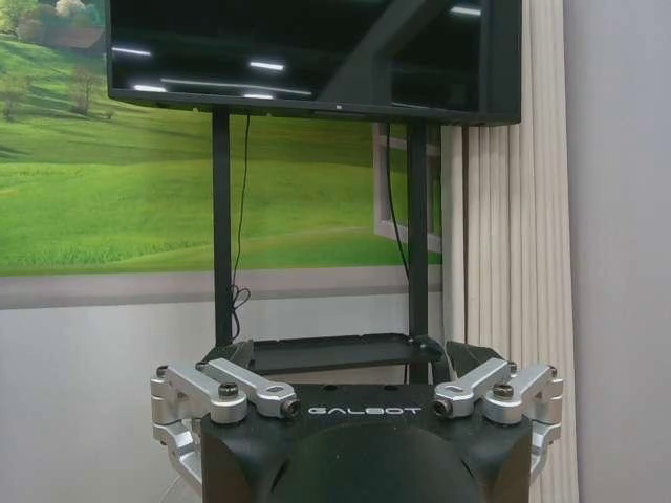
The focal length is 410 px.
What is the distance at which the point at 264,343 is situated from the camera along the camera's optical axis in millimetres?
1105

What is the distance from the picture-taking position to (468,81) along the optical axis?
3.288 feet

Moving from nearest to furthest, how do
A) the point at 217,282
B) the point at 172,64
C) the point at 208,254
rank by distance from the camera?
the point at 172,64
the point at 217,282
the point at 208,254

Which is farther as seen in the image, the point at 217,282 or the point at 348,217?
the point at 348,217

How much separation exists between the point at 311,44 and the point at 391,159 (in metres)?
0.425

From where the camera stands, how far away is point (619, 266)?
3.474 feet

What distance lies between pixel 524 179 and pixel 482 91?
11.35 inches

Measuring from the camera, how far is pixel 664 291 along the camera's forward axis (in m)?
0.951

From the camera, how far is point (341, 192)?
1193mm

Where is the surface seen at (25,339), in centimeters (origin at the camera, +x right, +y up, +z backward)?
(-78.6, -21.6, -104.6)

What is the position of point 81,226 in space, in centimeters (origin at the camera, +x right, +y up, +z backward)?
(-65.2, 7.4, -106.4)

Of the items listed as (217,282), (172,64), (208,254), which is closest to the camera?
(172,64)

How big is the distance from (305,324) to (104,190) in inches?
25.67

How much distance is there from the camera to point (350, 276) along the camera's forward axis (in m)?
1.207

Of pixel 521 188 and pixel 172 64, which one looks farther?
pixel 521 188

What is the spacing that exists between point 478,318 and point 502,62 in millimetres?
667

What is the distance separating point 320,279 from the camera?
3.903ft

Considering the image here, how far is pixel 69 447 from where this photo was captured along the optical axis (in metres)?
1.073

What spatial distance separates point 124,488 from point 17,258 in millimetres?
675

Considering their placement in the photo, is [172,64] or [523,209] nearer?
[172,64]

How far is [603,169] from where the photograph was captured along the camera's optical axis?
1.091 meters

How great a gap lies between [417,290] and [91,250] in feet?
2.871

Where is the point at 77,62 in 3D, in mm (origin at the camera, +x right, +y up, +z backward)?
(-657, 501, -1051)
